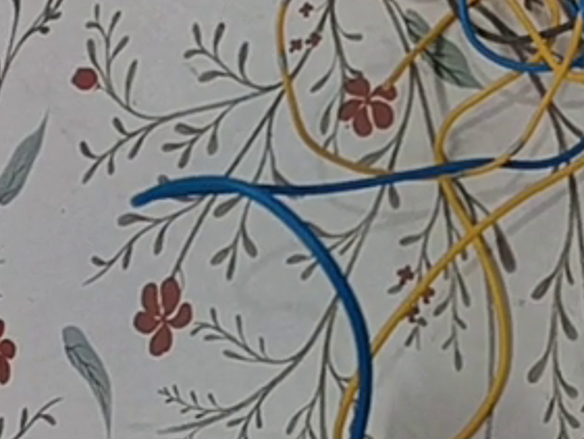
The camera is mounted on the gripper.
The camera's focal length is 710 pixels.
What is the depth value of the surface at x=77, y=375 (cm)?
18.7
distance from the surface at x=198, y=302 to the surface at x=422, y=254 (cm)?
5.8
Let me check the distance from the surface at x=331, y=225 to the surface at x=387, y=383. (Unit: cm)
3.9
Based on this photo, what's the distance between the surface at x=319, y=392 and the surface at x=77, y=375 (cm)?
7.1
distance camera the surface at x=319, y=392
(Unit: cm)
15.9
